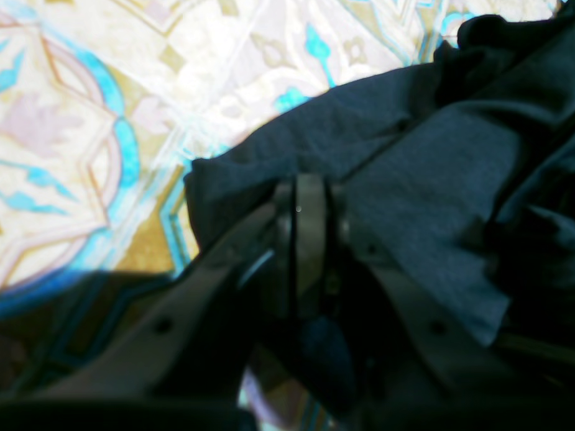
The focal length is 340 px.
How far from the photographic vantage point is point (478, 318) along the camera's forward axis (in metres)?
0.140

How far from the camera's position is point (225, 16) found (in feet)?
0.417

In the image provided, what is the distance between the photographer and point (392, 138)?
0.465ft

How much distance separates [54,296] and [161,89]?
0.232 feet

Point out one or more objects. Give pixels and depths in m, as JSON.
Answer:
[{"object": "tiles", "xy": [28, 116], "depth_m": 0.099}]

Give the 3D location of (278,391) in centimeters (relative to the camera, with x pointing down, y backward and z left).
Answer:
(6.2, -11.8, 0.3)

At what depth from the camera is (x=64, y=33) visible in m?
0.105

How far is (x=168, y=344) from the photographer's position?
61 millimetres

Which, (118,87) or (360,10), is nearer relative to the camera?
(118,87)

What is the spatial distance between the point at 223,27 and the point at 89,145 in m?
0.064

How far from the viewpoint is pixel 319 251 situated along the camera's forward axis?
0.091 m

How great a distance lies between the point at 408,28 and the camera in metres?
0.172

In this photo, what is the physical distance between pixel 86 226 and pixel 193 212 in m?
0.030

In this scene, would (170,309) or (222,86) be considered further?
(222,86)

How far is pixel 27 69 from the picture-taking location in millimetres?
100

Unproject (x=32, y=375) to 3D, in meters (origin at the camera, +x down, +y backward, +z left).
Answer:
(0.043, -0.093, 0.068)

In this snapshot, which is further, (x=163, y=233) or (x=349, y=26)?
(x=349, y=26)

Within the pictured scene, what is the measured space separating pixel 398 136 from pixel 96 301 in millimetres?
125
